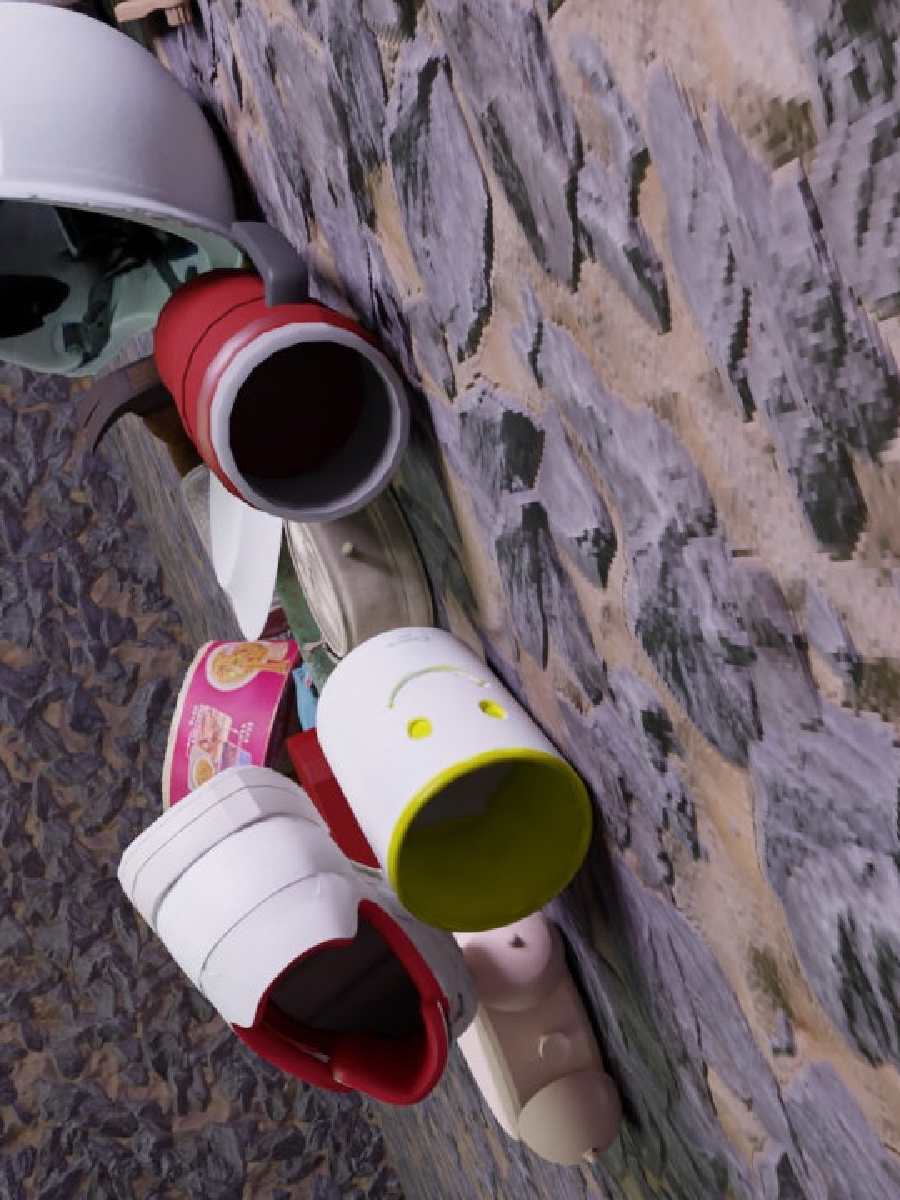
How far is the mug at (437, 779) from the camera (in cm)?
61.6
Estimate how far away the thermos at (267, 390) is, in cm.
67.0
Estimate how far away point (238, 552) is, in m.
1.126
